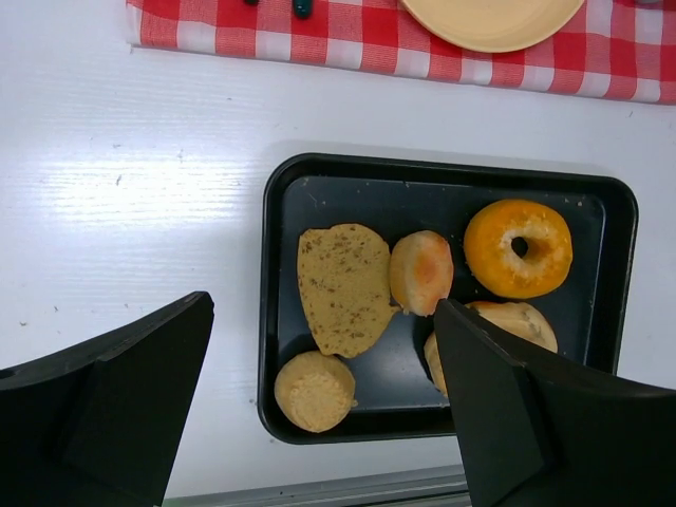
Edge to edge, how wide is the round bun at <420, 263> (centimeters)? 5.0 centimeters.
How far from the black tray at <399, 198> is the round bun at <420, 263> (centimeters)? 7.1 centimeters.
